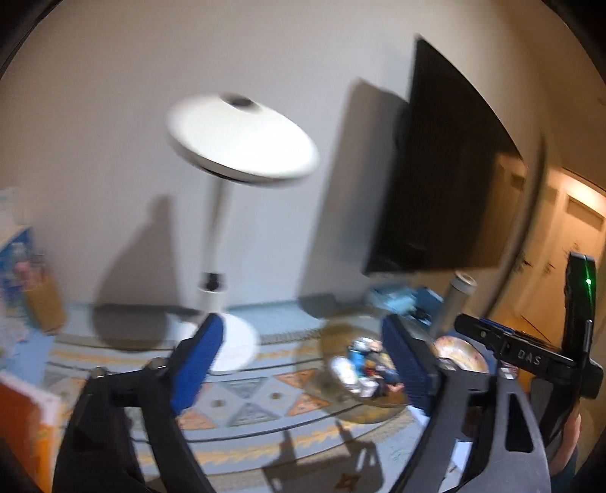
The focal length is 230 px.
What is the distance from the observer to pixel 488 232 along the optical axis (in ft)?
2.109

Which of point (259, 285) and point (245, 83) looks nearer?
point (245, 83)

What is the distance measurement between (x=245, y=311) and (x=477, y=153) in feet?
2.414

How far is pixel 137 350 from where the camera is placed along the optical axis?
335 mm

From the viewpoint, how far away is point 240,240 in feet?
1.471

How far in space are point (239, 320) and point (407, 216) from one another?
0.418 metres

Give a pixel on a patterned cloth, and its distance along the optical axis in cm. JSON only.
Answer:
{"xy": [242, 398], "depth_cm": 32.5}

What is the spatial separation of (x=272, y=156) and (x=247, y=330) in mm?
358

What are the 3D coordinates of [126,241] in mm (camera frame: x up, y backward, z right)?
(23, -356, -332)

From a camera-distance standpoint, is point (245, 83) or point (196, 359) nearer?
point (196, 359)

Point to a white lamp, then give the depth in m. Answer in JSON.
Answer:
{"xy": [242, 148], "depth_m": 0.194}

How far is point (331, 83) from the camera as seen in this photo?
0.362 m

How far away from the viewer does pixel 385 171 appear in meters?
0.496

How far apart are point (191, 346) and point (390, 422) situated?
40.5 centimetres

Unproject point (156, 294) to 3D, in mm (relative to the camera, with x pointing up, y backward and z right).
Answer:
(-89, -429, -308)

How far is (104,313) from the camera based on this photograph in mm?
370

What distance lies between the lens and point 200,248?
0.424m

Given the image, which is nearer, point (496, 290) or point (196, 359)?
point (196, 359)

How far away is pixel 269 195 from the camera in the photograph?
1.402 ft
